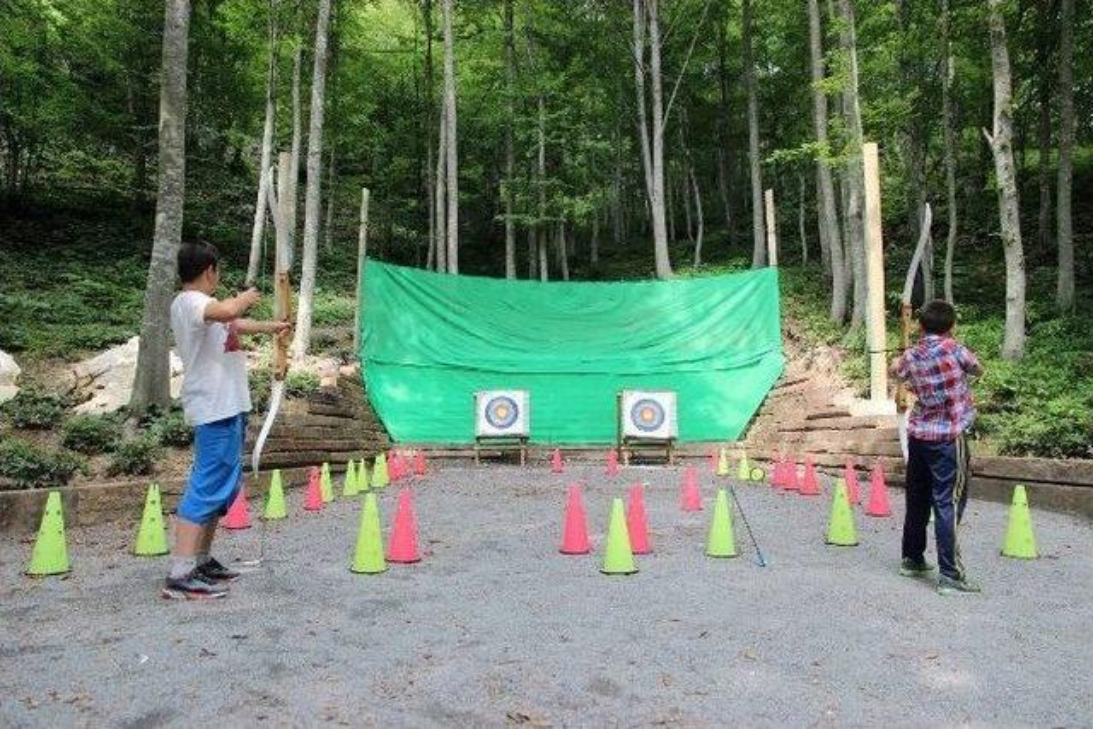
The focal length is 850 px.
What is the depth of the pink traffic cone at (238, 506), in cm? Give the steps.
Endpoints: (245, 485), (245, 528)
True size ~ 33.9 cm
Size in the image = 528 - 485 = 43 px
Depth = focal length * true size / size in the image = 850 * 33.9 / 43 = 670.1 cm
